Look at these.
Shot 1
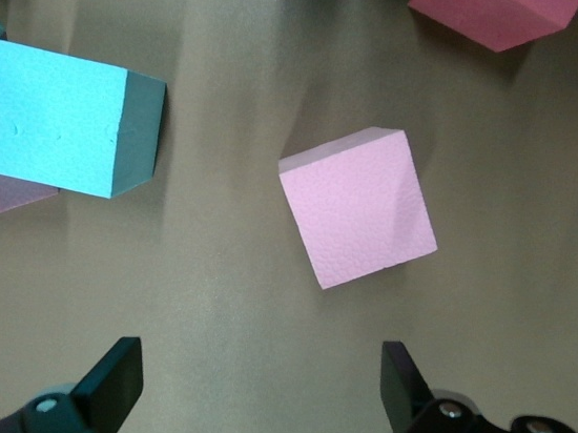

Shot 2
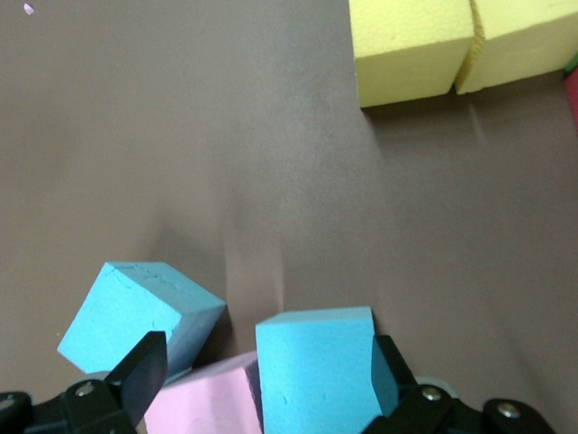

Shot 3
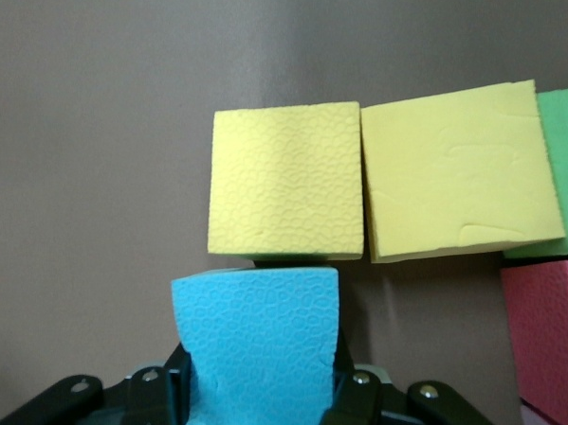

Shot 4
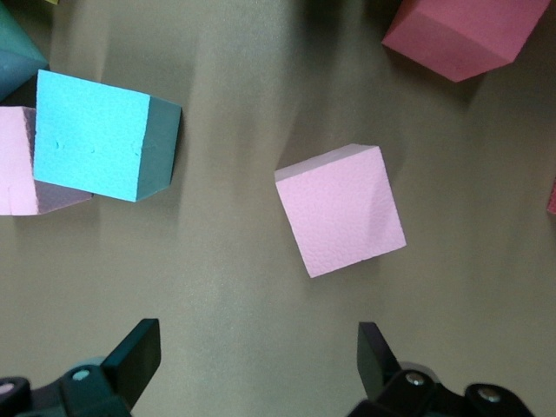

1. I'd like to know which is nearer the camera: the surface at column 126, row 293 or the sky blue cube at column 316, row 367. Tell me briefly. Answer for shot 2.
The sky blue cube at column 316, row 367, by the look of it.
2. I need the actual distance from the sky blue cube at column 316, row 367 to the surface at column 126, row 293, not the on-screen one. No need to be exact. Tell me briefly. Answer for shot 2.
Straight line: 11 cm.
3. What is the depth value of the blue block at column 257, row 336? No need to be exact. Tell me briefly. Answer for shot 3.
The depth is 13 cm.
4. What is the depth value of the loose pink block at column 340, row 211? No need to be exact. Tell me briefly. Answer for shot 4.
Looks like 19 cm.
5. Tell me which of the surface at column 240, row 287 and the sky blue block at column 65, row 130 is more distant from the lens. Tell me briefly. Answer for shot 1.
The farther one is the surface at column 240, row 287.
